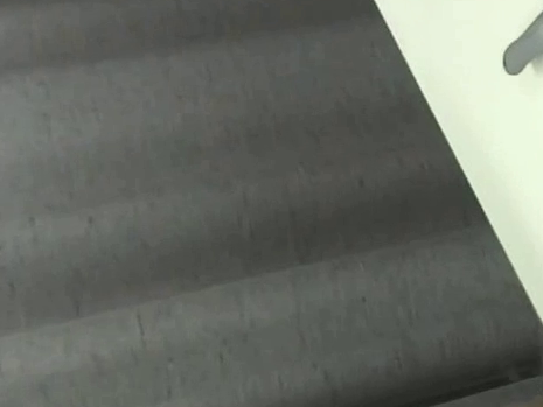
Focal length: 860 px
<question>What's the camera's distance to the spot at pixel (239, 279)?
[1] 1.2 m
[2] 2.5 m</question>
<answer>1</answer>
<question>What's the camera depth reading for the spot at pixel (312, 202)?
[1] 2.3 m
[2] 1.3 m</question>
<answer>2</answer>
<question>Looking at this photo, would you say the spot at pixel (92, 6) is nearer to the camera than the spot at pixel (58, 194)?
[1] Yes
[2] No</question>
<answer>2</answer>
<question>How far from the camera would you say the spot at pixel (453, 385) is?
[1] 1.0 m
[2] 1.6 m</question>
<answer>1</answer>
